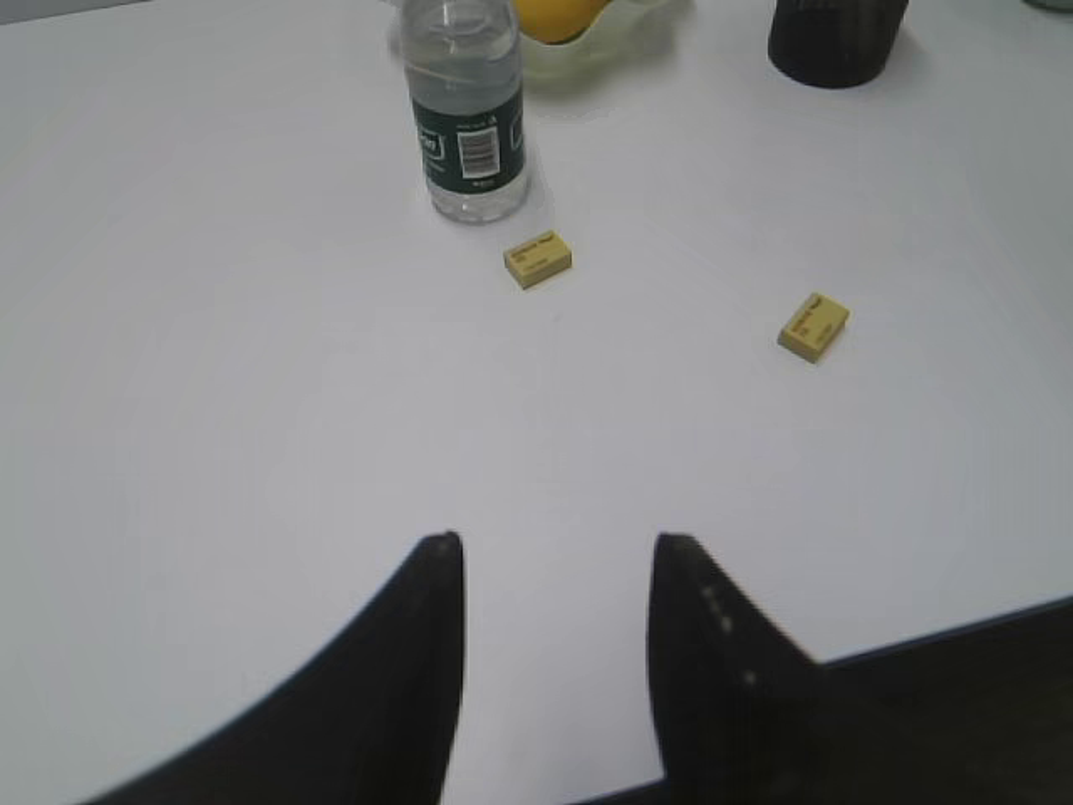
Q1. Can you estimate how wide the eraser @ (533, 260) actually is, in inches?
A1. 0.9 in

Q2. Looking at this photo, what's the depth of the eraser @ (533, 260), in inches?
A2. 17.3 in

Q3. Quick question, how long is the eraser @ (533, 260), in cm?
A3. 3.3 cm

